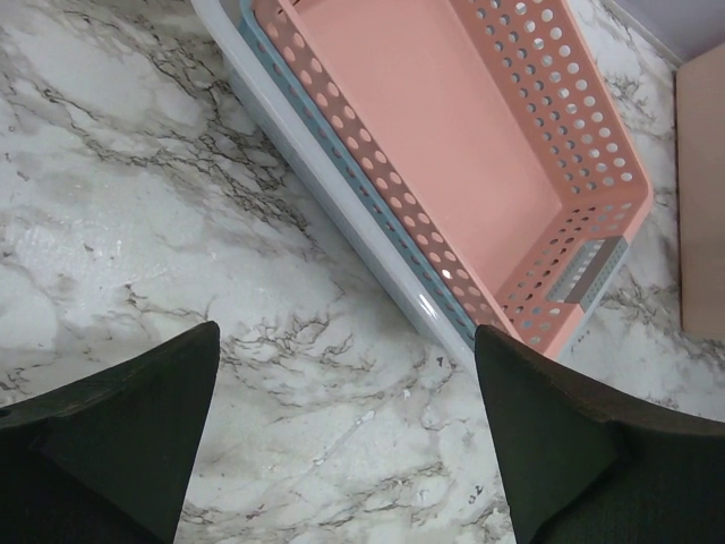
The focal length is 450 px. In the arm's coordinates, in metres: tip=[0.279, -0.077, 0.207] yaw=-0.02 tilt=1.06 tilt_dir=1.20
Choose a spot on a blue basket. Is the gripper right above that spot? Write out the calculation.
Blue basket: pixel (250, 31)
Where the gripper would land: (216, 325)
Offset right in the image ≈ -0.009 m (as if seen from straight overhead; perspective puts the point's pixel right of the landing spot)
Offset up in the image ≈ 0.158 m
Image right, in the arm's axes = (cos(yaw), sin(yaw)) = (cos(-0.02), sin(-0.02)) = (1.000, -0.020)
Image up, in the arm's axes = (-sin(yaw), cos(yaw)) = (0.020, 1.000)
Move = offset right × image right + offset up × image up = -0.009 × (1.000, -0.020) + 0.158 × (0.020, 1.000) = (-0.006, 0.158) m
New position = tip + move = (0.279, -0.077) + (-0.006, 0.158) = (0.273, 0.081) m
Length of the move = √((-0.006)² + 0.158²) = 0.158 m
Lined up (within 0.02 m)? 0.158 ≥ 0.02, so no
